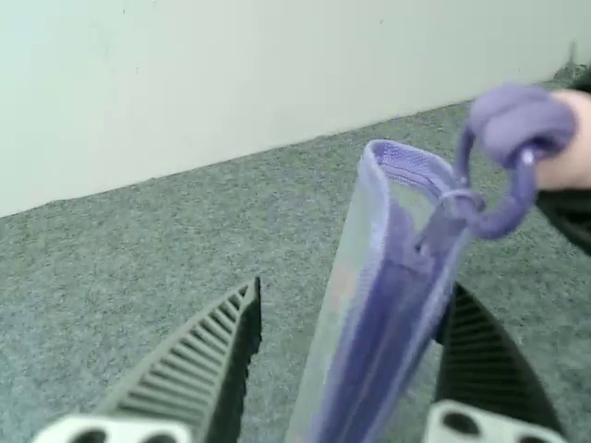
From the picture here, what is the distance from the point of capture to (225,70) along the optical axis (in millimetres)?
439

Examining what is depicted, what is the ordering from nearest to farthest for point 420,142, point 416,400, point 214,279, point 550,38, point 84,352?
point 416,400, point 84,352, point 214,279, point 420,142, point 550,38

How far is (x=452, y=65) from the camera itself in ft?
1.775

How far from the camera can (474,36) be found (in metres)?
0.524

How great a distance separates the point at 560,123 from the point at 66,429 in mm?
91

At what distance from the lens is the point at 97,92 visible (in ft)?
1.336

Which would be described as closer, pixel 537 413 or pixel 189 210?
pixel 537 413

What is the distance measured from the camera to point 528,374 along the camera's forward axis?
3.23 inches

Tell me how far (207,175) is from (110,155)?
105mm

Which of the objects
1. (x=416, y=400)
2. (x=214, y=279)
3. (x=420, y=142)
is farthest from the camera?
(x=420, y=142)

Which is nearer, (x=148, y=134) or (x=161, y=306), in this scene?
(x=161, y=306)

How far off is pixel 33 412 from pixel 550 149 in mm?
366

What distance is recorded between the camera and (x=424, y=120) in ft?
1.813

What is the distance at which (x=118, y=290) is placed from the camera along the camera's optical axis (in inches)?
14.95

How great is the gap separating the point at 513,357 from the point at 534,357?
28.2 centimetres

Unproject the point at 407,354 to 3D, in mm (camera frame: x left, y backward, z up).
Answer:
(-29, -106, -34)

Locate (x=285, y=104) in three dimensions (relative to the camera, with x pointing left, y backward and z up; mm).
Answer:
(10, -491, 138)

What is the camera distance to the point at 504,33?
53.8 cm

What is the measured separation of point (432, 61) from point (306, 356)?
0.402 m

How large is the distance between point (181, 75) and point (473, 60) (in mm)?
375

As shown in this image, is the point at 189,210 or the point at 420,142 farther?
the point at 420,142

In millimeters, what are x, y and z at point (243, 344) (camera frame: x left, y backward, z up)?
(12, -102, -30)

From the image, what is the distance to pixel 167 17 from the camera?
38.8cm
